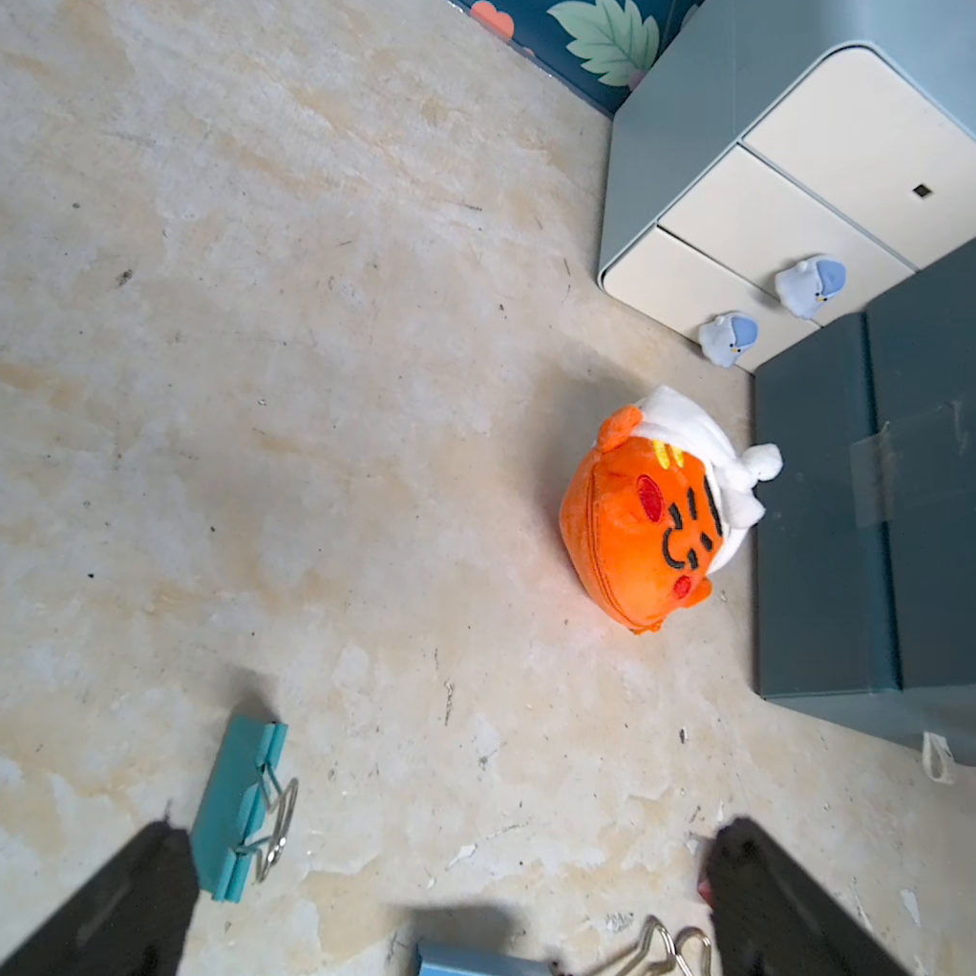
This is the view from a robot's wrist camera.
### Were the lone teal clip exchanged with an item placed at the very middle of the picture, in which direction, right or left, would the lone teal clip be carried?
right

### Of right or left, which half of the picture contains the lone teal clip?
left

